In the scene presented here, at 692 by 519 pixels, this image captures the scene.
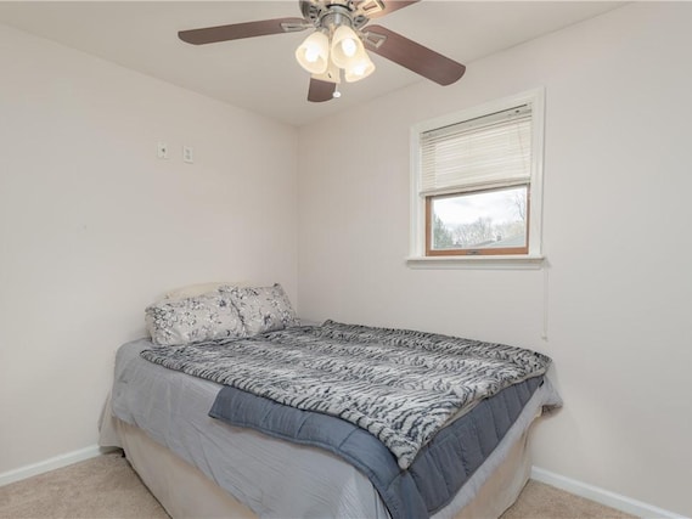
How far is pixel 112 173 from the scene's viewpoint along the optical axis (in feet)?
7.85

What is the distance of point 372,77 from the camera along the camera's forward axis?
2514 mm

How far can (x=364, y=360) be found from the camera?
1863mm

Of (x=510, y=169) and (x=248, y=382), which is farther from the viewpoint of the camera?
(x=510, y=169)

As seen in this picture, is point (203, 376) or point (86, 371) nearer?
point (203, 376)

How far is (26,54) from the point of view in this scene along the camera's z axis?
209 centimetres

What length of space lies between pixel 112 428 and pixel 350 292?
5.91 ft

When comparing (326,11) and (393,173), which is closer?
(326,11)

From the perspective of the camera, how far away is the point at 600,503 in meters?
1.84

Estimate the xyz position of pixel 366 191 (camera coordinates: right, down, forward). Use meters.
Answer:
(0.16, -0.53, 2.93)

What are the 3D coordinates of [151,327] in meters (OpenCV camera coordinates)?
(-1.15, 0.40, 2.23)

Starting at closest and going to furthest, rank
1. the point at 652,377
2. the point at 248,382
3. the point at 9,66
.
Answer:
the point at 248,382 < the point at 652,377 < the point at 9,66

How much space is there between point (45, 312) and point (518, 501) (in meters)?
2.73

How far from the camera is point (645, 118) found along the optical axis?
1.75 metres

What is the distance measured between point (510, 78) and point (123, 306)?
2771 mm

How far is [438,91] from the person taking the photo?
2.49m

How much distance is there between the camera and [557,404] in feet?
6.42

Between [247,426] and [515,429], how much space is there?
3.73 ft

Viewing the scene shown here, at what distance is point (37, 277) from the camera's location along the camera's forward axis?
2.10 m

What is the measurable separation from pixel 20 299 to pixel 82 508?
113 centimetres

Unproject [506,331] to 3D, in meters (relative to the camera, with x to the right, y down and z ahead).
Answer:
(0.94, 0.42, 2.18)

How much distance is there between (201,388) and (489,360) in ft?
4.45

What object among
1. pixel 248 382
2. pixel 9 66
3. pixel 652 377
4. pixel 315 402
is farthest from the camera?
pixel 9 66
